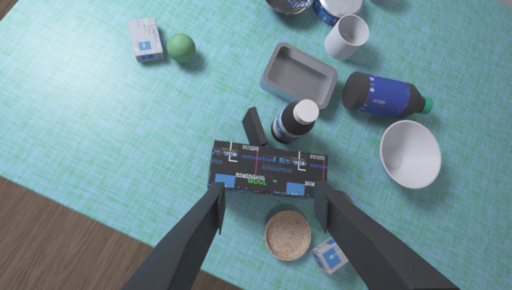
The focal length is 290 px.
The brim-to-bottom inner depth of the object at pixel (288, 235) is 10 millimetres.
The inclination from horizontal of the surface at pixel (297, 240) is 0 degrees.
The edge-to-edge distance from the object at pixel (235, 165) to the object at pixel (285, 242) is 20 millimetres.
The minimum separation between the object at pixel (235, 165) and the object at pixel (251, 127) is 4 millimetres.
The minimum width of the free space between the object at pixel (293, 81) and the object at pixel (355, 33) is 35 millimetres.
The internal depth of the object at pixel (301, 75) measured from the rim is 20 millimetres.
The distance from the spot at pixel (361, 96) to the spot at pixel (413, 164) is 152 millimetres.
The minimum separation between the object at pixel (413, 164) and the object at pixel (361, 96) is 15 millimetres.
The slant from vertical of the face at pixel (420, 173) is 34 degrees.
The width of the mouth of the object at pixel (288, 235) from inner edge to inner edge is 67 millimetres.
